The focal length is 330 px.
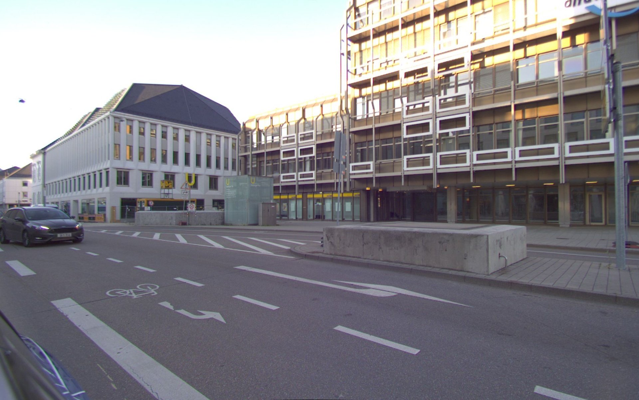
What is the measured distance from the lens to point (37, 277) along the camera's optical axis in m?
6.77

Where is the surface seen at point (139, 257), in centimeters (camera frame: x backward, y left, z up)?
(-925, 488, -158)

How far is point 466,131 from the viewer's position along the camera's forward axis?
83.0 feet

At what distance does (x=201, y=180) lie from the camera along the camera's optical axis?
4935 cm

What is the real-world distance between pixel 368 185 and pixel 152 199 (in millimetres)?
30224

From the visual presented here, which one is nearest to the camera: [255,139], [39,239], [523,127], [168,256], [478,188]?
[168,256]

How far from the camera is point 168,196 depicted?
45.5 meters

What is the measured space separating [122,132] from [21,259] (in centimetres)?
3707

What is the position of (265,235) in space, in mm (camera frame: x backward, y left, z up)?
(-18066, 2701, -1942)

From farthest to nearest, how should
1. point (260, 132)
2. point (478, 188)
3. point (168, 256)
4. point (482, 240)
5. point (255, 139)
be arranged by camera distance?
point (255, 139), point (260, 132), point (478, 188), point (168, 256), point (482, 240)

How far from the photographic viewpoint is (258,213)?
2795cm

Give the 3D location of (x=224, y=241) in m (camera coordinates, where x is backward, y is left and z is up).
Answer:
(-14.15, 3.83, -1.74)

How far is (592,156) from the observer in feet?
64.8

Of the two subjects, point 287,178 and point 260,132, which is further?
point 260,132

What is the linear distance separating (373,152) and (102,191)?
34127mm

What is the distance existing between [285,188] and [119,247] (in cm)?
2686

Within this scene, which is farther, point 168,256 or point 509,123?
point 509,123

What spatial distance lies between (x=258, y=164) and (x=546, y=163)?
2977 centimetres

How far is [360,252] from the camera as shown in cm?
770

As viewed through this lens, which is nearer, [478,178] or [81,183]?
[478,178]

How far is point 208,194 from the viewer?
50098 mm

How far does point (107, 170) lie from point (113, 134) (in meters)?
4.45

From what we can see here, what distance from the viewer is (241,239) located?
14797 millimetres
